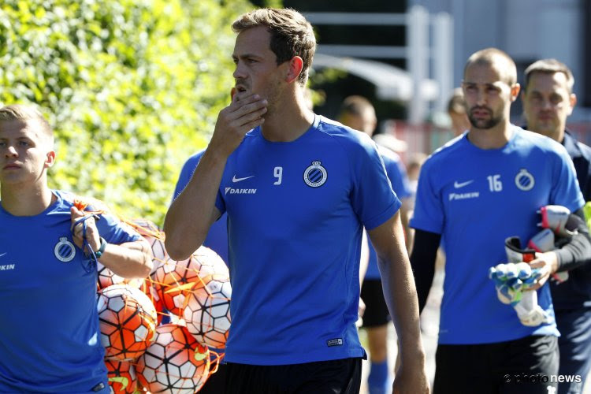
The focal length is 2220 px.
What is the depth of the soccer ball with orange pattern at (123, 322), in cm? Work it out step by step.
Opposite edges: (126, 284), (126, 360)
True size ≈ 35.5 cm
Size in the image = 360 - 284 = 76 px
Distance from the camera = focal length * true size / size in the image = 2220 * 35.5 / 76 = 1037.0 cm
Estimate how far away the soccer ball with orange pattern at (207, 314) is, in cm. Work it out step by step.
Opposite edges: (212, 280), (212, 348)
True size ≈ 33.2 cm
Size in the image = 348 - 280 = 68 px
Distance from the camera = focal length * true size / size in the image = 2220 * 33.2 / 68 = 1083.9 cm
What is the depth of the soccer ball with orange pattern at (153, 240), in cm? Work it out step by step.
Opposite edges: (134, 219), (155, 270)
True size ≈ 28.0 cm
Size in the image = sqrt((155 - 134)^2 + (270 - 219)^2) = 55 px
Distance from the camera = focal length * true size / size in the image = 2220 * 28.0 / 55 = 1130.2 cm
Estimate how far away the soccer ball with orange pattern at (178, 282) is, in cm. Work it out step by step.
Opposite edges: (174, 260), (175, 314)
True size ≈ 27.0 cm
Size in the image = sqrt((175 - 174)^2 + (314 - 260)^2) = 54 px
Distance from the camera = focal length * true size / size in the image = 2220 * 27.0 / 54 = 1110.0 cm
